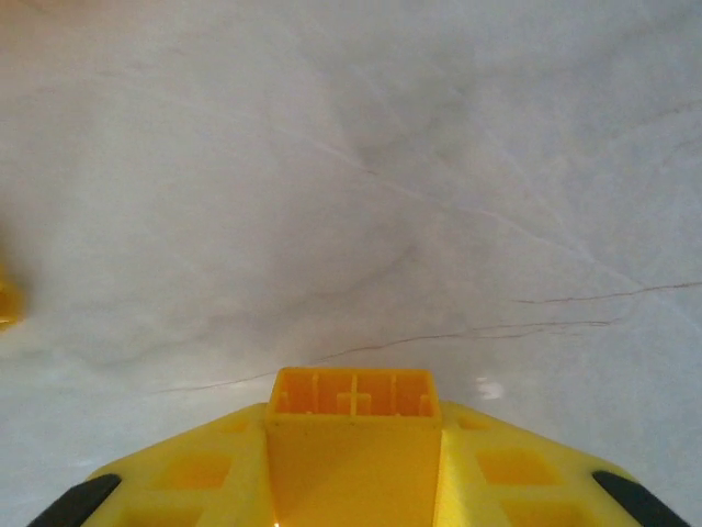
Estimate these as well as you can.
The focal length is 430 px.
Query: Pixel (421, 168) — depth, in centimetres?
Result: 8.7
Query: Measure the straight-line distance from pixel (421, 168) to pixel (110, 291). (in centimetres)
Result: 8.0
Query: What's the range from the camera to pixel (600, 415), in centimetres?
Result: 10.3
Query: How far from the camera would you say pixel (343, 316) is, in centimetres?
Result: 10.1
